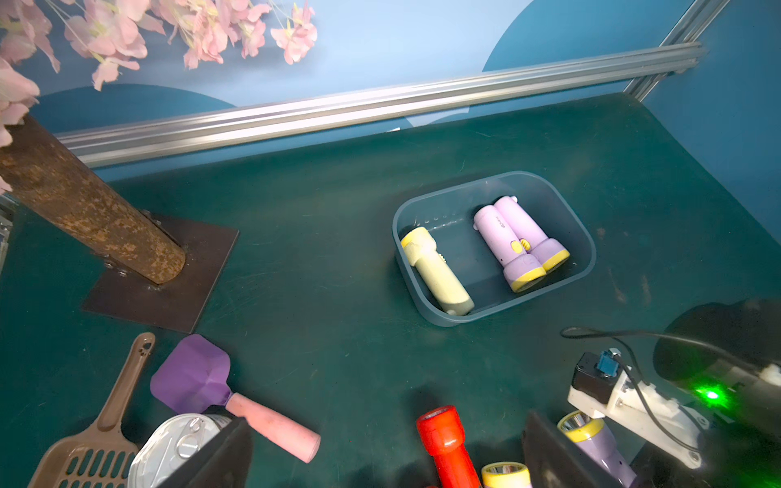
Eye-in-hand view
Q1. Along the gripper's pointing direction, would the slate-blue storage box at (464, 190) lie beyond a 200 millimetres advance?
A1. Yes

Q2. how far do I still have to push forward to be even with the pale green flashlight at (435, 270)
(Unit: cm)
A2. 23.3

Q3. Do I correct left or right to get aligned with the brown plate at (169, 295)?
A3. left

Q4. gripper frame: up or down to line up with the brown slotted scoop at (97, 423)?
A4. down

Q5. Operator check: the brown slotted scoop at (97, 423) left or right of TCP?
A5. left

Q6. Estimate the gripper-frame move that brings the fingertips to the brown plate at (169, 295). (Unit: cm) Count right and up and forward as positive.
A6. [-26.9, -10.2, 22.3]

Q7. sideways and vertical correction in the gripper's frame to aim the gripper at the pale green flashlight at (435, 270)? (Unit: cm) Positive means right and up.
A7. [6.2, -7.6]

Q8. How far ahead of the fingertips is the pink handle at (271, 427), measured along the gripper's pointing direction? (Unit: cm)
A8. 10.9

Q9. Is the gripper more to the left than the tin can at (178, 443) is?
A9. No

